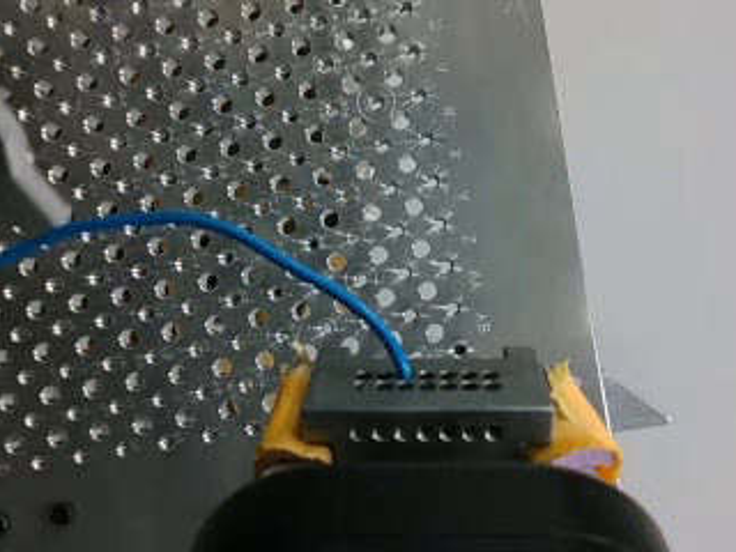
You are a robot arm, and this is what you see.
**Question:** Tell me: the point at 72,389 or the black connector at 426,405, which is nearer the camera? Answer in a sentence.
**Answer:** It's the black connector at 426,405.

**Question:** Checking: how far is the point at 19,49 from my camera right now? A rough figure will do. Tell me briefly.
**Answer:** 34 cm from the camera.

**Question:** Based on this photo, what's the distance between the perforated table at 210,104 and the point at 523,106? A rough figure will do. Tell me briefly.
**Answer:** 14 cm

